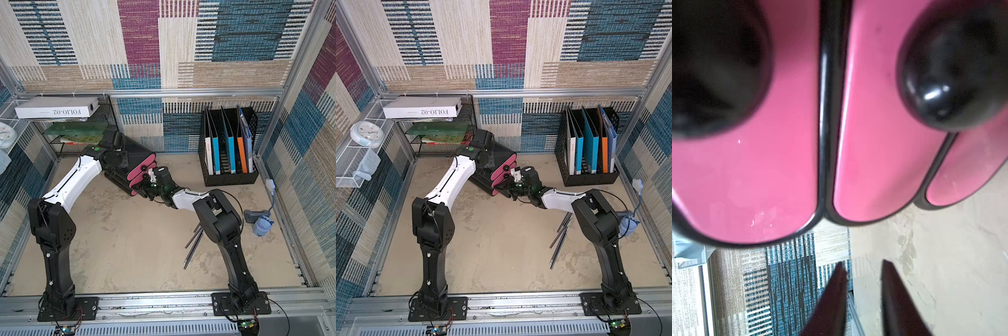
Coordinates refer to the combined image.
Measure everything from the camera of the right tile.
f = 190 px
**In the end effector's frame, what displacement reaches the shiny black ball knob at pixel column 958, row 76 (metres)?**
I'd say 0.022 m right, 0.086 m up and 0.013 m back.

